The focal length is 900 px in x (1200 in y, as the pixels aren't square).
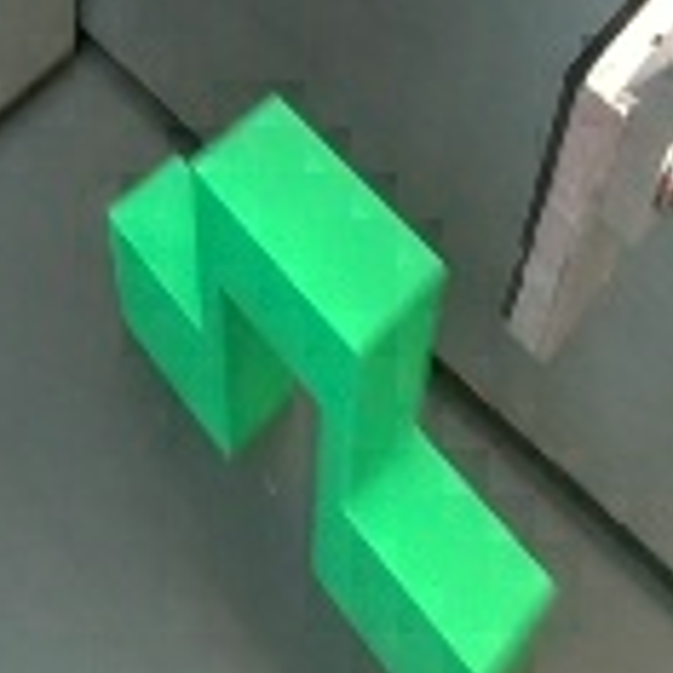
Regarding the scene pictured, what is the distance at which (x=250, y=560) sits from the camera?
29.2cm

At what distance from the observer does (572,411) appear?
0.984 feet

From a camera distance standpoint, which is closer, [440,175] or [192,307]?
[192,307]

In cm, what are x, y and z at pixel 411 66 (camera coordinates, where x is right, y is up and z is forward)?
(2.7, 7.3, 32.2)

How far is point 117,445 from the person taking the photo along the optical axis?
30.7 centimetres

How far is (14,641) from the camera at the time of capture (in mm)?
275

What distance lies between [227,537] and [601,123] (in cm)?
20.5

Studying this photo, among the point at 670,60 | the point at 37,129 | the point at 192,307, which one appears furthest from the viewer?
the point at 37,129

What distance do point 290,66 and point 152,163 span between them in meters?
0.07

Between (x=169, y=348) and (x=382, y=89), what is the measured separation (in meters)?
0.10

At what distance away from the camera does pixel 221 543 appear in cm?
29.4

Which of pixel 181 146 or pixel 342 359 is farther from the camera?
pixel 181 146

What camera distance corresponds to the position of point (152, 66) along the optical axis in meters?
0.37

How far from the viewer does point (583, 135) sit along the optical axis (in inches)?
4.60

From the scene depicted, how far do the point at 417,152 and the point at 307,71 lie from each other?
0.05 metres

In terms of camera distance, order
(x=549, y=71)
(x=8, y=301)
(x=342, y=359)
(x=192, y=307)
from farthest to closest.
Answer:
(x=8, y=301) → (x=549, y=71) → (x=192, y=307) → (x=342, y=359)

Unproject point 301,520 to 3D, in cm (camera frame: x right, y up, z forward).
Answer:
(-1.2, -4.5, 29.9)

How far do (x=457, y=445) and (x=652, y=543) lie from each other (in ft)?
0.22

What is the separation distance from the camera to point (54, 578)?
0.28 m

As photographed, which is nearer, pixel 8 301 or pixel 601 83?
pixel 601 83

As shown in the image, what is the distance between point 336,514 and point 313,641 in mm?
42

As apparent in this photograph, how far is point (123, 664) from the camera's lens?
0.27 meters

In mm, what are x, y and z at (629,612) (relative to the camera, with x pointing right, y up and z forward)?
(92, -65, 293)
